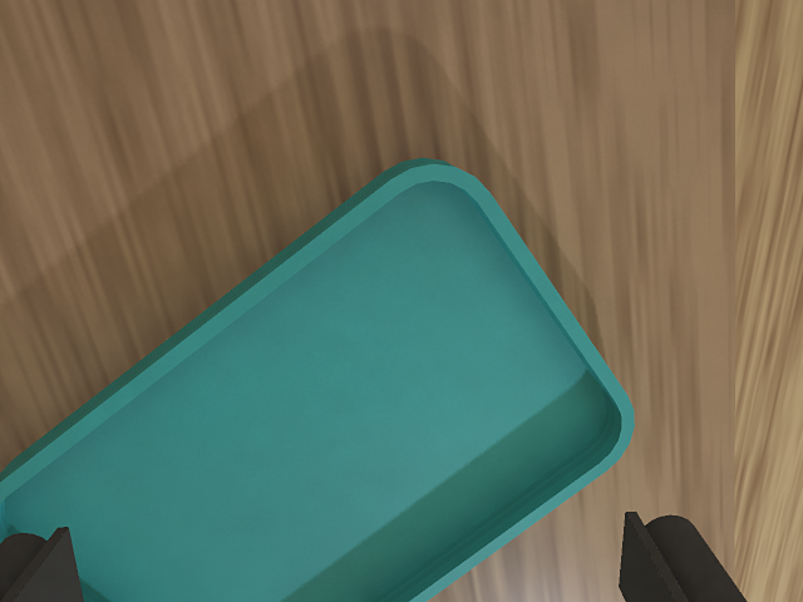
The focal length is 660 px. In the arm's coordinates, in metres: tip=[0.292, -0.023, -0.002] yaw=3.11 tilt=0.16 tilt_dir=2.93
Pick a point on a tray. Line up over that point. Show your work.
Tray: at (336, 417)
Where the gripper would land: (326, 399)
Error right in the picture ≈ 0.003 m
Error up in the picture ≈ -0.006 m
Picture right, in the arm's axes = (cos(yaw), sin(yaw)) = (cos(3.11), sin(3.11)) = (-1.000, 0.032)
Picture up, in the arm's axes = (-sin(yaw), cos(yaw)) = (-0.032, -1.000)
Move = error right × picture right + error up × picture up = 0.003 × (-1.000, 0.032) + (-0.006) × (-0.032, -1.000) = (-0.003, 0.006) m
Target = tip + move = (0.292, -0.023) + (-0.003, 0.006) = (0.289, -0.017) m
Distance to move = √((-0.003)² + 0.006²) = 0.007 m
Lined up already (within 0.02 m)? 0.007 < 0.02, so yes
